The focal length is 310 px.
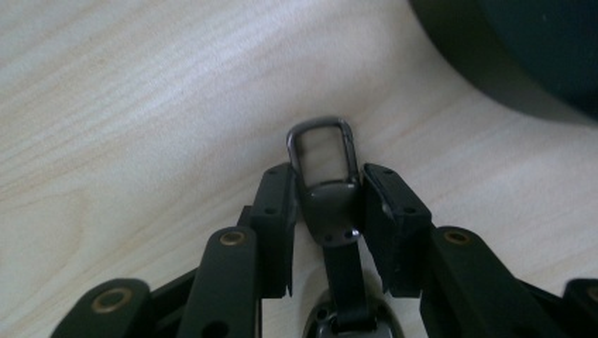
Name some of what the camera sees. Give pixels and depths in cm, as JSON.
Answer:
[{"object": "dark metal clip", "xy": [325, 186], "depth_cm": 8.8}]

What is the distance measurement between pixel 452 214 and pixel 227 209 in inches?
3.20

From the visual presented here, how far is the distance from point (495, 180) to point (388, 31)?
0.064 m

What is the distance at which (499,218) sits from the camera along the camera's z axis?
11.2 cm

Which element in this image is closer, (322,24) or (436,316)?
(436,316)

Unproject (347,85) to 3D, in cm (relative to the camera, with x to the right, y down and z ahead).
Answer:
(1.6, -2.7, 9.8)

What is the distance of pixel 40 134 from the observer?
0.102 meters

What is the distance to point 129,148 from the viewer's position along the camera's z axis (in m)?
0.104

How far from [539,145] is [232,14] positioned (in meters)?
0.110

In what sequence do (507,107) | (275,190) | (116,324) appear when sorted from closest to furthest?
1. (116,324)
2. (275,190)
3. (507,107)

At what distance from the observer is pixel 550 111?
0.085 metres

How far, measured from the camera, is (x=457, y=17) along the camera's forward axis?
0.248 ft

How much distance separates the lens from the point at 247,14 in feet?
0.303

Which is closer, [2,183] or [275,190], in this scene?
[275,190]

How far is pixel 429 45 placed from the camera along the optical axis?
0.095 m

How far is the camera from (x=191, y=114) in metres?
0.101

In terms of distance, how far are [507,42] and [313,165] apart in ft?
0.191

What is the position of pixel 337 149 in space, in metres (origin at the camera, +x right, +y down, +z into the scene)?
(0.013, -0.006, 0.102)
